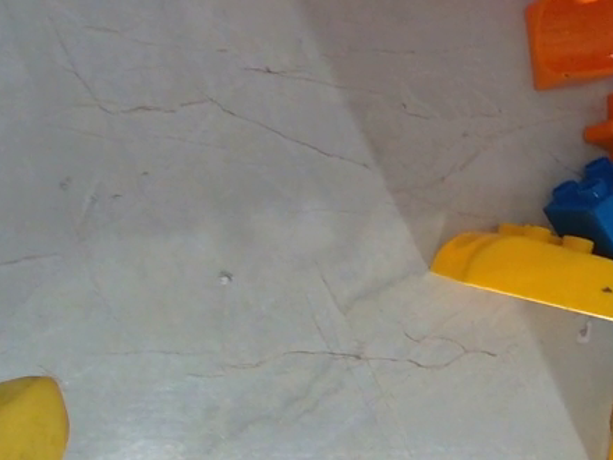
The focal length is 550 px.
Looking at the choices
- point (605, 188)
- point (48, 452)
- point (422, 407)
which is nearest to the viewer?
point (48, 452)

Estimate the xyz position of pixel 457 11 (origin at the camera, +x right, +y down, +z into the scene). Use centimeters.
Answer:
(5.6, -8.0, 19.5)

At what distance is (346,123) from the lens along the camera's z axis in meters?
0.192

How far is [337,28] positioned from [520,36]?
0.070 m

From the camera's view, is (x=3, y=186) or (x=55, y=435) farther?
(x=3, y=186)

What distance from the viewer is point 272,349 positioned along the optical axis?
7.55 inches

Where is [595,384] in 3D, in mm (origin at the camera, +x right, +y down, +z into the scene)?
(111, 59, 206)

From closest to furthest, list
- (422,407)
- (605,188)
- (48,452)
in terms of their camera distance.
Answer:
(48,452), (605,188), (422,407)

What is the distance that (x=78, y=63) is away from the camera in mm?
181

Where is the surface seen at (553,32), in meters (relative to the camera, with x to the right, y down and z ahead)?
(0.090, -0.072, 0.191)

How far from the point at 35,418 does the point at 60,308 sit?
4.00 inches

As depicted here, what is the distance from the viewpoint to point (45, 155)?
0.181m

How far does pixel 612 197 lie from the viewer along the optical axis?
0.561 feet

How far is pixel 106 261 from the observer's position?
7.26 inches

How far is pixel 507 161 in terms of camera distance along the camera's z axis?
199 millimetres

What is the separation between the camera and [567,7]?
0.187m

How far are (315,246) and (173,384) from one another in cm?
6.6

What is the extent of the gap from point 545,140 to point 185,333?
0.486 ft

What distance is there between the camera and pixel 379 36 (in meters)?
0.192

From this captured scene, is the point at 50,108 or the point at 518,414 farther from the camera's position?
the point at 518,414

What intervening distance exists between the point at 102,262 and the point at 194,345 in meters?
0.041

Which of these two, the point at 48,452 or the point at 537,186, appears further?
the point at 537,186

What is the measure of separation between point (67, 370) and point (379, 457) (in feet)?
0.363
